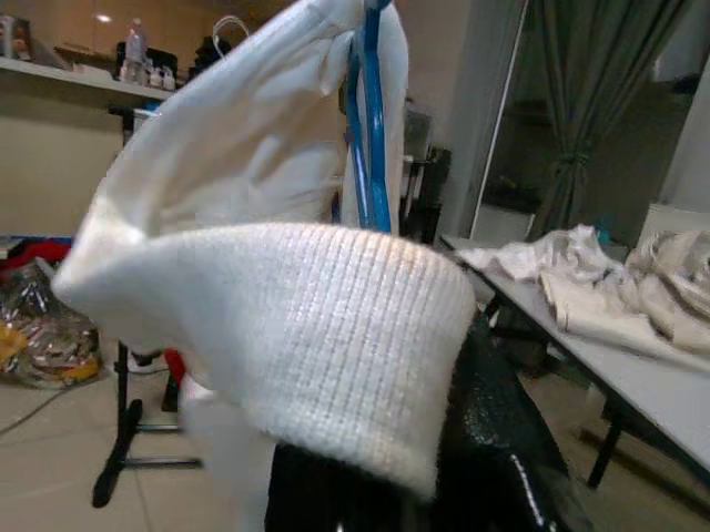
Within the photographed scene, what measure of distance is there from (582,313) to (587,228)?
367 mm

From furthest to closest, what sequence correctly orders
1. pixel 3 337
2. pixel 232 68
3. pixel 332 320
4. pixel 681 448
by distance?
pixel 3 337 > pixel 681 448 > pixel 232 68 > pixel 332 320

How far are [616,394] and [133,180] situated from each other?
483mm

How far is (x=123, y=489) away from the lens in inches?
41.12

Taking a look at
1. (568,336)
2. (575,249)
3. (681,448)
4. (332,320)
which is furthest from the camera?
(575,249)

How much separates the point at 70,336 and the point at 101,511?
23.17 inches

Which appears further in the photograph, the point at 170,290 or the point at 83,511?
the point at 83,511

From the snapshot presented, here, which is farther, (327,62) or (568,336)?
(568,336)

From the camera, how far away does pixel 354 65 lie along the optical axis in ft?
0.446

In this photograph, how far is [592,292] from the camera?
2.565 ft

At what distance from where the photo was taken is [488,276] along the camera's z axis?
83.5 centimetres

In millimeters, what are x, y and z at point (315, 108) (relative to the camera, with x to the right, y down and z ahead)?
(-14, -52, 151)

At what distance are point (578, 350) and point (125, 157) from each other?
1.770 ft

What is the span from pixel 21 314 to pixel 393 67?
163.8 cm

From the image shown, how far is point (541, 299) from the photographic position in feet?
2.381

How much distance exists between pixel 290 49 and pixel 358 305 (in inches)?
4.38

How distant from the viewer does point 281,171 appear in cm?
16.2

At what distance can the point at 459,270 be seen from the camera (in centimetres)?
6.2

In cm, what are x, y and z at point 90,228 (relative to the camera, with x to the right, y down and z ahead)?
(-8.1, -1.0, 13.6)

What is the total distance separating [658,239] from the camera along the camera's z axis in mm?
760

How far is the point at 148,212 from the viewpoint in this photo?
15.2 cm

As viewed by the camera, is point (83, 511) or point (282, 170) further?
point (83, 511)

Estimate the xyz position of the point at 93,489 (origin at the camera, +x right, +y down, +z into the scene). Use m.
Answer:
(-0.586, 0.512, 0.997)
